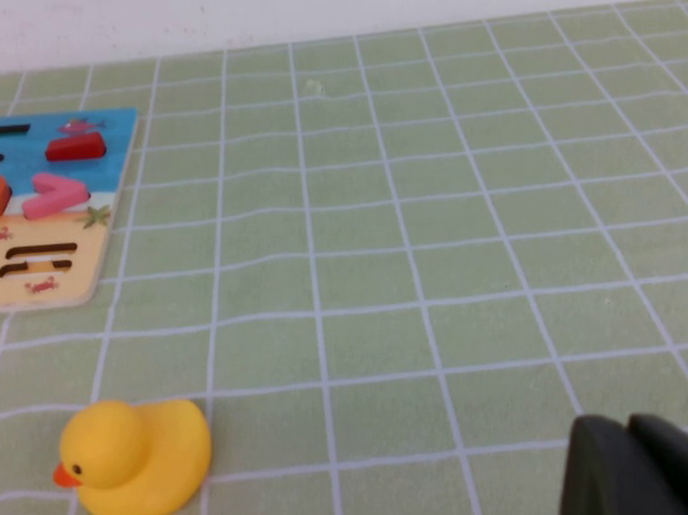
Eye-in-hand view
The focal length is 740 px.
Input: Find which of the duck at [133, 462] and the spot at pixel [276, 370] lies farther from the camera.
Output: the spot at pixel [276, 370]
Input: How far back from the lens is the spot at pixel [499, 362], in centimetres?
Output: 35 cm
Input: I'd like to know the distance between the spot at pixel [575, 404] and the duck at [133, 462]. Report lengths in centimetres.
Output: 19 cm
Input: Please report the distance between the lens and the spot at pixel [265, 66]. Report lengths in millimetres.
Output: 567 mm
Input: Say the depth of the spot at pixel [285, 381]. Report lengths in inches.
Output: 14 in
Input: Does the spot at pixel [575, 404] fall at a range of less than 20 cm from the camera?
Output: no
